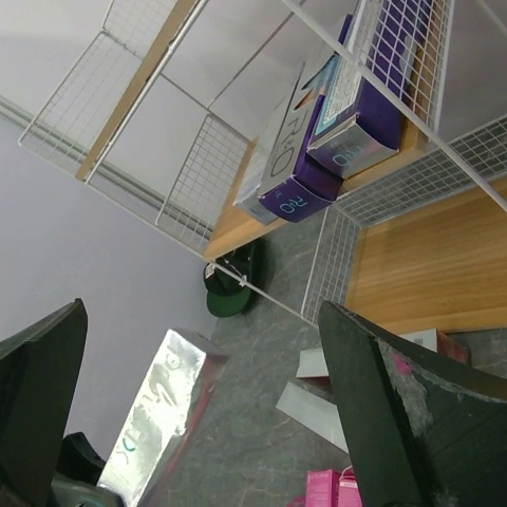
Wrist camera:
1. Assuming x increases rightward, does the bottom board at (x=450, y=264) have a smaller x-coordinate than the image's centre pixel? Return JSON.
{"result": "no"}
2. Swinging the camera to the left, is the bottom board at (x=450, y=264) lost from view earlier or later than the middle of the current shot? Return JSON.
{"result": "earlier"}
